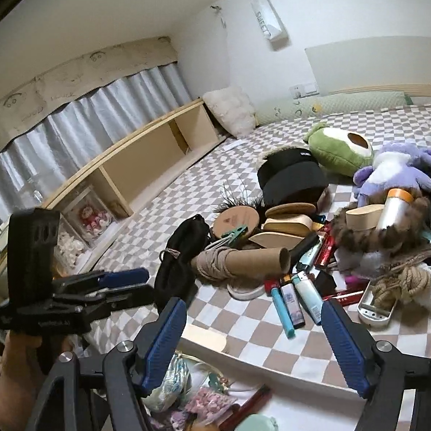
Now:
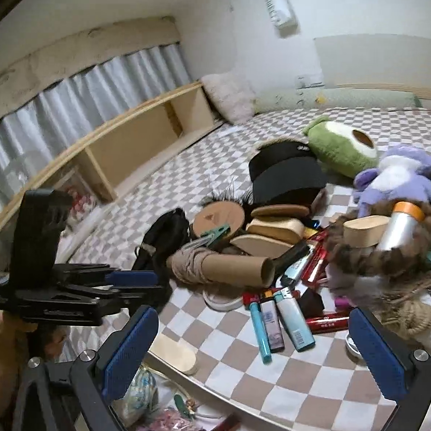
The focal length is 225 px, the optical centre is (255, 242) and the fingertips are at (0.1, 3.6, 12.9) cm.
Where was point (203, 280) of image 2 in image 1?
[227, 274]
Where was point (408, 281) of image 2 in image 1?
[406, 254]
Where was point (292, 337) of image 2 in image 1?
[311, 313]
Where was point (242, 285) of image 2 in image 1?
[263, 274]
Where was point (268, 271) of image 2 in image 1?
[285, 259]
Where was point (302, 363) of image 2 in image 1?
[322, 334]
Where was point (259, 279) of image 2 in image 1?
[278, 267]
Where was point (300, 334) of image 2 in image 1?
[318, 309]
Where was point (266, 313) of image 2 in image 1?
[286, 294]
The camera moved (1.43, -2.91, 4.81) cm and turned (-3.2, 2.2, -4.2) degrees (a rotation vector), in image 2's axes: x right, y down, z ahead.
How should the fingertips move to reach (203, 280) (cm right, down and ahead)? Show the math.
Same point in image 1: (227, 274)
Lens distortion: small
Corrected for the turn = (227, 274) rotated by (3.2, -2.2, 4.2) degrees = (217, 259)
Parallax in y = 259 - 280 = -21 px
Pixels from centre = 259 - 242 = 17 px
Depth = (focal length × move down - pixels from centre × move ahead) / parallax = (225 × (-2.91) - 17 × 4.81) / (-21) = (-654.75 - 81.77) / (-21) = -736.52 / (-21) = 35.1 cm
Right of the camera = (x - centre x) × depth / focal length = (203 - 255) × 35.1 / 225 = -8.1 cm
Down from the camera = (y - centre y) × depth / focal length = (280 - 242) × 35.1 / 225 = 5.9 cm
From the fingertips = (right, down, depth) - fingertips = (-8.1, 5.9, 35.1) - (0.1, 3.6, 12.9) = (-8.2, 2.3, 22.2) cm
Between the fingers? no
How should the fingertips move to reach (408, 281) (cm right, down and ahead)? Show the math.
Same point in image 1: (406, 254)
Lens distortion: too large to triangulate
Depth ≈ 20.7 cm
Right of the camera ≈ 17.3 cm
Down from the camera ≈ 4.4 cm
From the fingertips = (right, down, depth) - fingertips = (17.3, 4.4, 20.7) - (0.1, 3.6, 12.9) = (17.2, 0.8, 7.8) cm
Between the fingers? no
